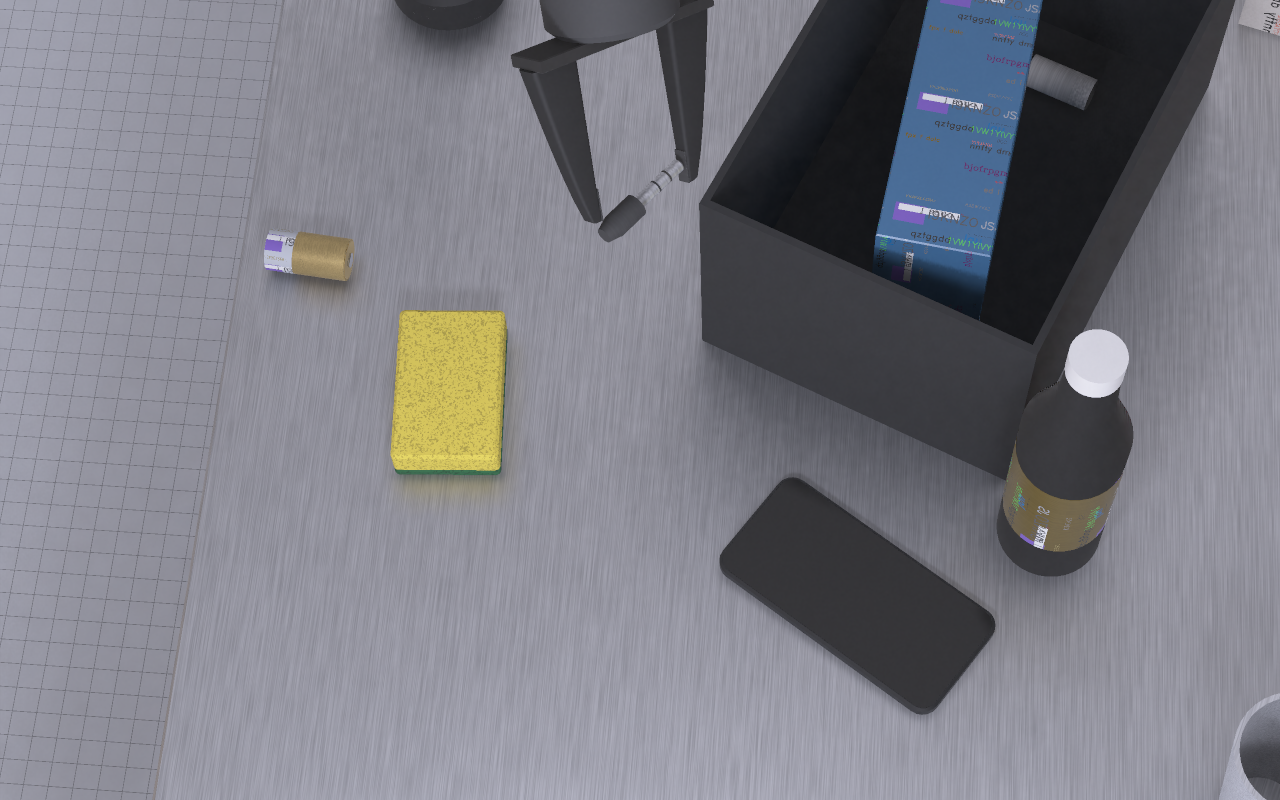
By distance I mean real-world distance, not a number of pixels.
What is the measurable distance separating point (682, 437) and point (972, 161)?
0.817 ft

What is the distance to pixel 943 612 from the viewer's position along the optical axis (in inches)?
59.31

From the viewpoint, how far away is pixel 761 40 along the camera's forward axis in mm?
1678

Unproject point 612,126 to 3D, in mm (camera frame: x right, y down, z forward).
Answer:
(-17, -171, 1655)

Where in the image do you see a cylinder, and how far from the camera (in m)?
(1061, 82), 1.633 m

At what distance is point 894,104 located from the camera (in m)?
1.652

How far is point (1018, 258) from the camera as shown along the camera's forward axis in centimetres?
160.5

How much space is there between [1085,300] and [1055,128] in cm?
17.0

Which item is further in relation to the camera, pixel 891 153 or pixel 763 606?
pixel 891 153

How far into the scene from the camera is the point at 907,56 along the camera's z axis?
166.6 cm

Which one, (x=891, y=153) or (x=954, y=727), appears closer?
(x=954, y=727)

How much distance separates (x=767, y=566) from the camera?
1.521 metres

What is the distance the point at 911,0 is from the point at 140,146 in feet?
3.618

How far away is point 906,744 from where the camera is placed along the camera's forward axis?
58.40 inches

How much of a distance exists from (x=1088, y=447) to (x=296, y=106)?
57.5 centimetres

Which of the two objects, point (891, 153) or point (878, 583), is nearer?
point (878, 583)

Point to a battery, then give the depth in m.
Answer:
(309, 254), 1.597 m

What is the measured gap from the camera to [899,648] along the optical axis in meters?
1.498

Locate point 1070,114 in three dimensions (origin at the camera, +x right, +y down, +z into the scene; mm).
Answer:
(267, -177, 1645)
